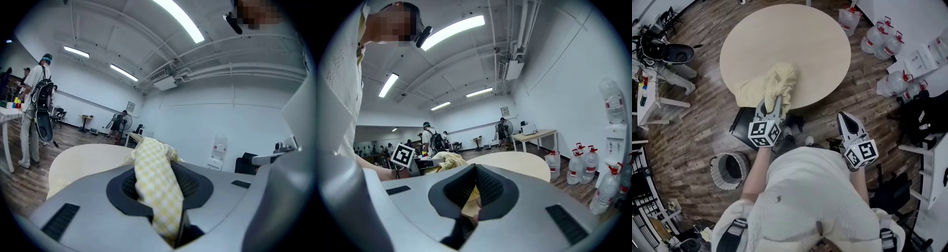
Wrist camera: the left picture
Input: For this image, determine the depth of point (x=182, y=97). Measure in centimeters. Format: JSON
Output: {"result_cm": 293.0}
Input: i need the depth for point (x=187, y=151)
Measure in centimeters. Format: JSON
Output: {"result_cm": 215.0}
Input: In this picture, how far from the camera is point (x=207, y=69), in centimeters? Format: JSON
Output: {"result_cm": 156.5}
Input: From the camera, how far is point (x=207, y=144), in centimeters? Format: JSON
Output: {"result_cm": 174.9}
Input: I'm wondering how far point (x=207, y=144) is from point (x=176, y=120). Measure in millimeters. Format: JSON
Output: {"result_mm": 1436}
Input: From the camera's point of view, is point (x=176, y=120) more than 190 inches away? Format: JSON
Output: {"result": false}
